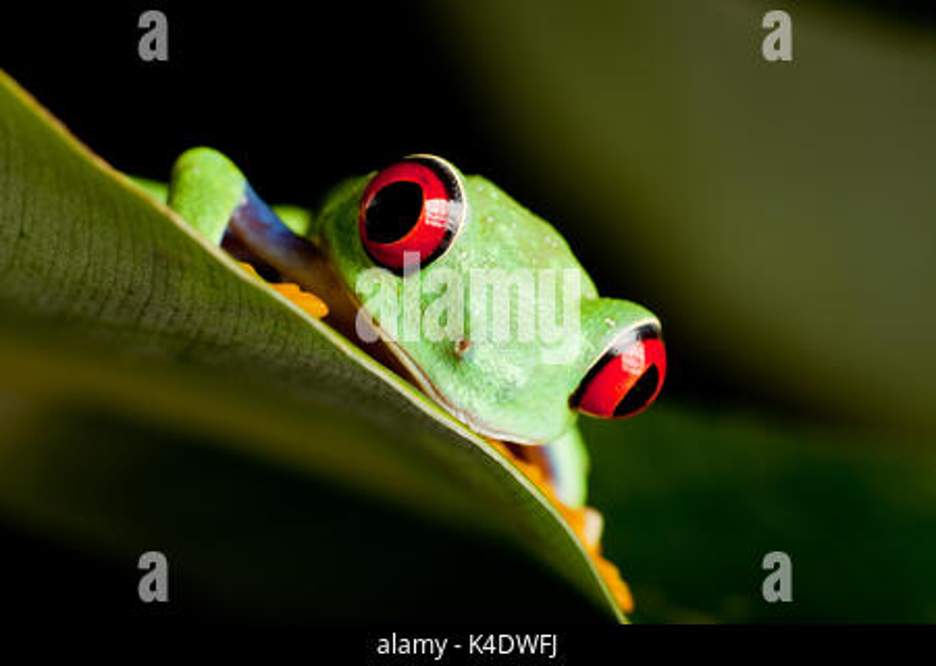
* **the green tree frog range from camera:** 5 inches
